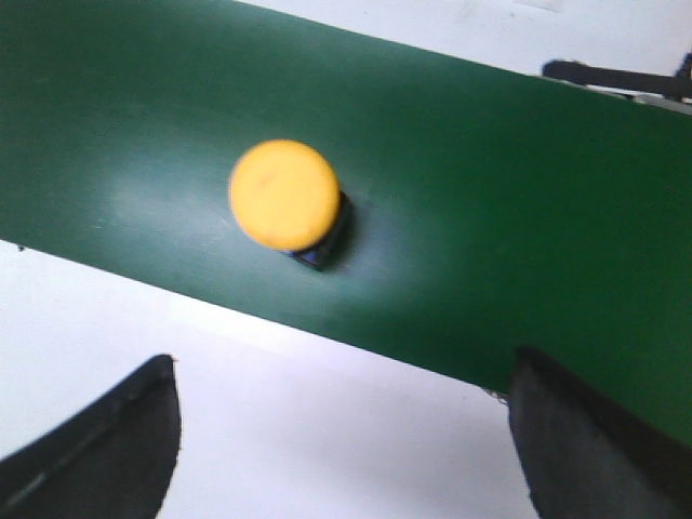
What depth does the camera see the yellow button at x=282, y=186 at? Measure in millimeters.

167 mm.

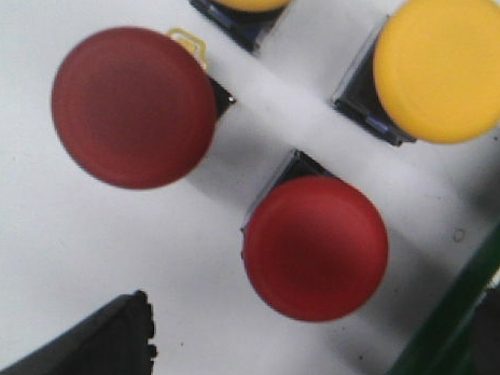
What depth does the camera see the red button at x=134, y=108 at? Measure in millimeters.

128 mm.

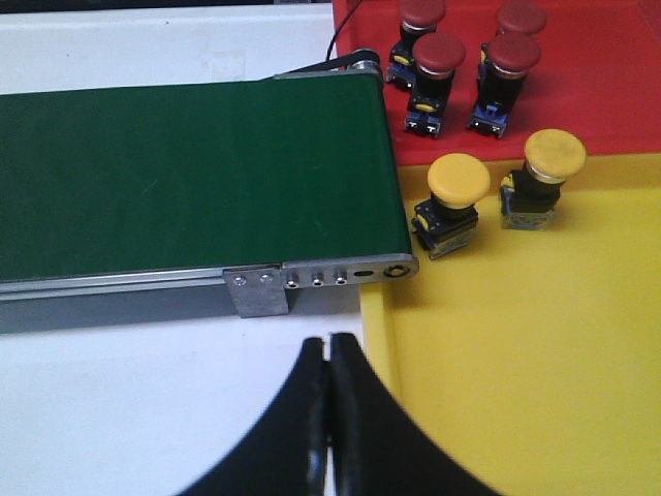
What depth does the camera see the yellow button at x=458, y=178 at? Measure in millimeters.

310 mm.

